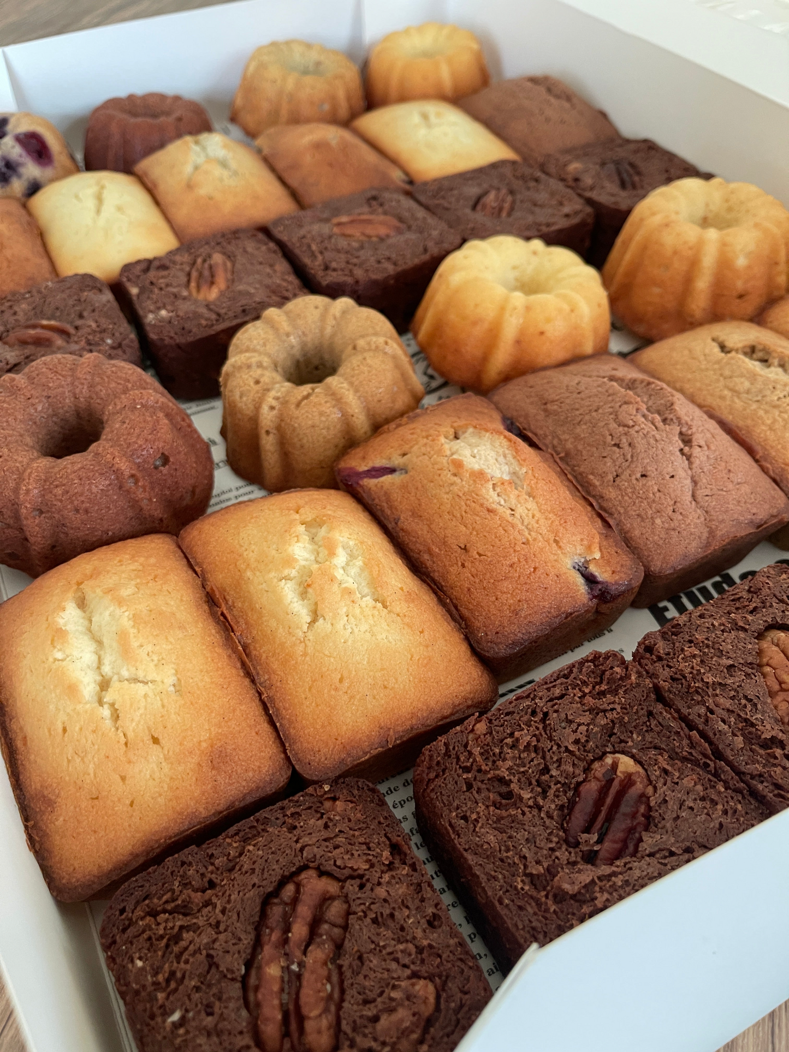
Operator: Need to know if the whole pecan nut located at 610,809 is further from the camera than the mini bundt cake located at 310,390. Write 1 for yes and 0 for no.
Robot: 0
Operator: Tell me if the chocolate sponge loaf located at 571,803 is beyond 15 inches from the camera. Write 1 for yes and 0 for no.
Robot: 0
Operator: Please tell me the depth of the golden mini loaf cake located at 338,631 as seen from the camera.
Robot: 19.9 centimeters
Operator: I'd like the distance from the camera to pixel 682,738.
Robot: 19.4 centimeters
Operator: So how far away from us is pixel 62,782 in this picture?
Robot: 18.5 centimeters
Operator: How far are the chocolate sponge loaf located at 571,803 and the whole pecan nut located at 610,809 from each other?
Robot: 0.7 centimeters
